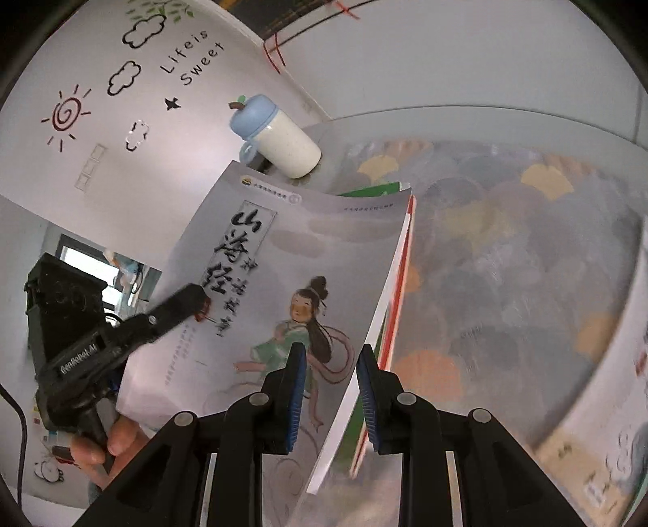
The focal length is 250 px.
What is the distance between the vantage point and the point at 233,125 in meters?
0.26

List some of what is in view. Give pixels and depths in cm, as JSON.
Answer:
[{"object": "patterned mat", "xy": [506, 264], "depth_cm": 14.8}]

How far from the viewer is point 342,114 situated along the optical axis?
0.34m

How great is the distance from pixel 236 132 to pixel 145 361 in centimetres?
28.2

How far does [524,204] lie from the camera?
0.15 meters

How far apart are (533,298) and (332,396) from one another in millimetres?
148

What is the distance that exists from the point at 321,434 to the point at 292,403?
58 millimetres

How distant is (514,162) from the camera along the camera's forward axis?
0.537 ft

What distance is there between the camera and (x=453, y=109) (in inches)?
8.79

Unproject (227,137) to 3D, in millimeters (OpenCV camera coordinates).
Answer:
(-568, -855, 1177)

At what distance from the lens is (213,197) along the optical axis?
0.622ft

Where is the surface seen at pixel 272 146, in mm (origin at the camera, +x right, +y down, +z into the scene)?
(-70, -180, 284)

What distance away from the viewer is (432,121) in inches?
9.35

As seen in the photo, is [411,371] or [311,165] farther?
[311,165]

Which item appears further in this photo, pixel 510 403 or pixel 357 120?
pixel 357 120

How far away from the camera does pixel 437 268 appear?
0.597 ft

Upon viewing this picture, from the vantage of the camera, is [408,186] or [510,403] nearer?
[510,403]

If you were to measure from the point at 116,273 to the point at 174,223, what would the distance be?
0.66 m
